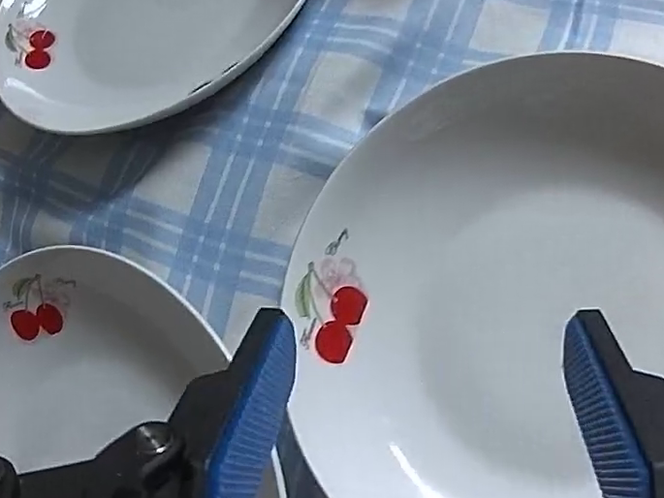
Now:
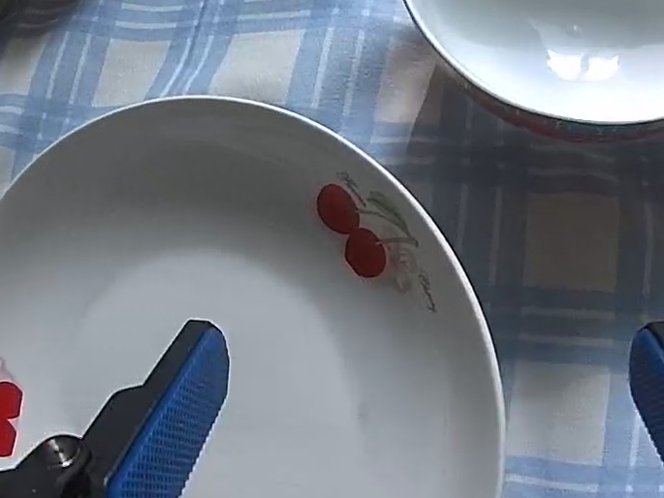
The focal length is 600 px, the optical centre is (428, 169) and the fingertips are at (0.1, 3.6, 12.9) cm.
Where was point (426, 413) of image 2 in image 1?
out of view
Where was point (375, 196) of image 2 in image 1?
out of view
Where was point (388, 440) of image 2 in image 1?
out of view
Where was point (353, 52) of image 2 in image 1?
out of view
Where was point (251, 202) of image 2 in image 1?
[645, 153]
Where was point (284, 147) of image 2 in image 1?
out of view
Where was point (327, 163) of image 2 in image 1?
out of view
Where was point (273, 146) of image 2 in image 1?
out of view
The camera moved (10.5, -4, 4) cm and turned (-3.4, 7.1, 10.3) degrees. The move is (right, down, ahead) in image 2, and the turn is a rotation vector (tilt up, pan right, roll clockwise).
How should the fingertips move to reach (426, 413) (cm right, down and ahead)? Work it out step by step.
In image 1: out of view, so can't triangulate
Depth by eye ≈ 15.3 cm
Right of the camera ≈ -0.1 cm
Down from the camera ≈ 6.6 cm
Offset = (right, down, depth) - fingertips = (-0.1, 6.6, 15.3) - (0.1, 3.6, 12.9) = (-0.2, 3.0, 2.4) cm
Between the fingers? no
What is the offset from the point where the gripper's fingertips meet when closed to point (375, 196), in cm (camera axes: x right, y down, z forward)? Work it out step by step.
In image 1: out of view, so can't triangulate
Depth by eye ≈ 15.6 cm
Right of the camera = (x - centre x) × depth / focal length = (375 - 428) × 15.6 / 600 = -1.4 cm
Down from the camera = (y - centre y) × depth / focal length = (196 - 169) × 15.6 / 600 = 0.7 cm
Offset = (right, down, depth) - fingertips = (-1.4, 0.7, 15.6) - (0.1, 3.6, 12.9) = (-1.5, -2.9, 2.7) cm
Between the fingers? no
